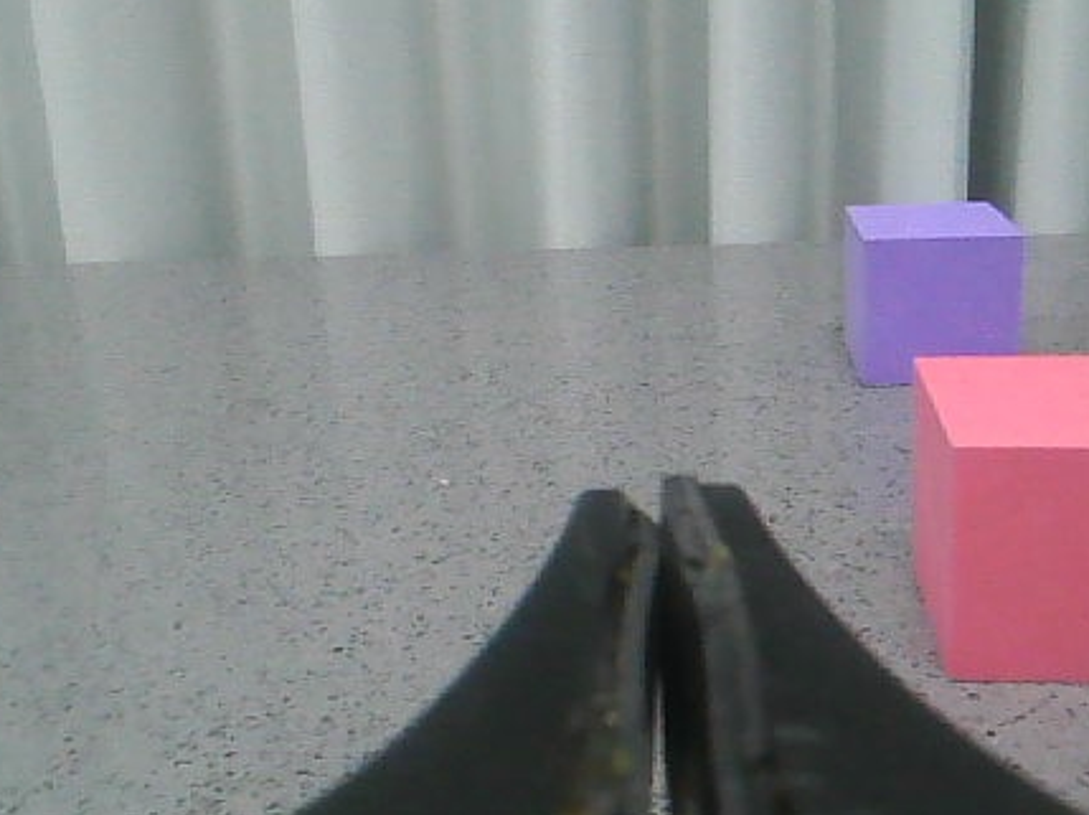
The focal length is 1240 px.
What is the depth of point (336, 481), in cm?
42.2
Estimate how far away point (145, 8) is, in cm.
70.3
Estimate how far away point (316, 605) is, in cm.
34.3
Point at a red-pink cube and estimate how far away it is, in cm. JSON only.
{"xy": [1067, 519], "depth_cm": 28.4}
